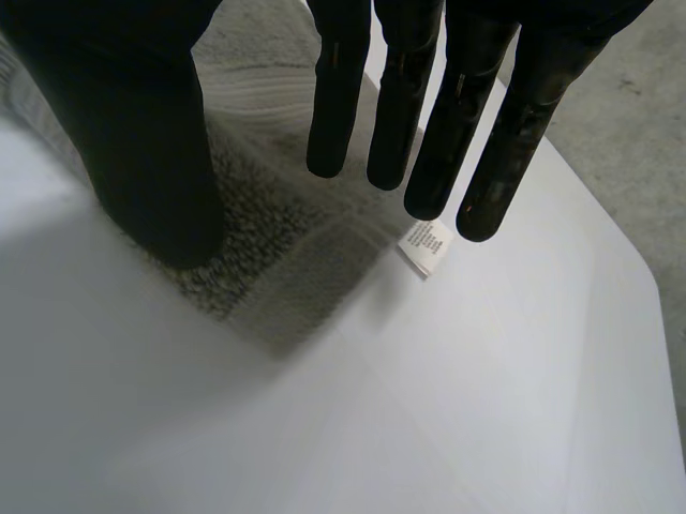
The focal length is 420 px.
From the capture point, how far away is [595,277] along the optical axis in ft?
1.369

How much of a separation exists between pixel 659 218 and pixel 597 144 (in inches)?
5.16

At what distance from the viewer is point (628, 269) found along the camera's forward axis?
51.4cm

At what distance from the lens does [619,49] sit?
0.512 metres

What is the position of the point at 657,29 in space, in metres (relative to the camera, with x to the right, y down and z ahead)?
(0.370, -0.261, 0.487)

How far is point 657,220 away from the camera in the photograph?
563 mm

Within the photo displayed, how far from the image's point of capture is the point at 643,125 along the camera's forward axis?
1.737 ft

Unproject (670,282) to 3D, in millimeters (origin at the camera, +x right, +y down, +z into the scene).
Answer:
(465, 40, 586)

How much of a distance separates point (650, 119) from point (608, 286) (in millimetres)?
249

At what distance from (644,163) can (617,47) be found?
150 mm

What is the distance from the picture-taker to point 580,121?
22.16 inches

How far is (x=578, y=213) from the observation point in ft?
1.623

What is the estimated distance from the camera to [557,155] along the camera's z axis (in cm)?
57.7

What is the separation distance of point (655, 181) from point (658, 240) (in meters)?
0.084
